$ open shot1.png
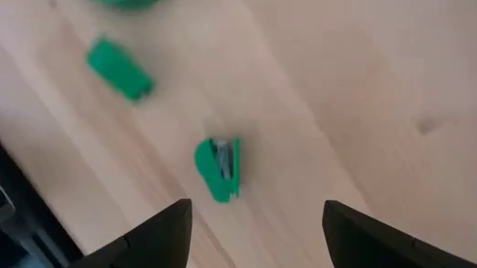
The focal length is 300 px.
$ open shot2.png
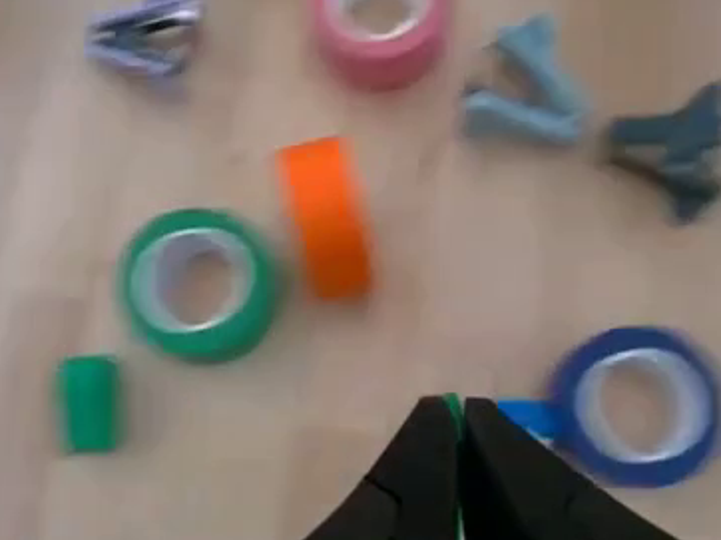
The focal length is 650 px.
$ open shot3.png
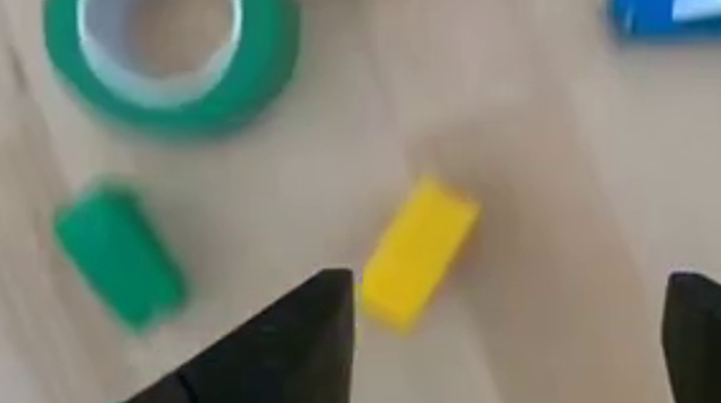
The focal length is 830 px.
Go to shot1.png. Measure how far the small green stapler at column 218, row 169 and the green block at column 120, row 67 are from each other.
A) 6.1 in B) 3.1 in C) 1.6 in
B
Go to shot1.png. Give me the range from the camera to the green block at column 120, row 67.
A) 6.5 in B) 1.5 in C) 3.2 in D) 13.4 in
A
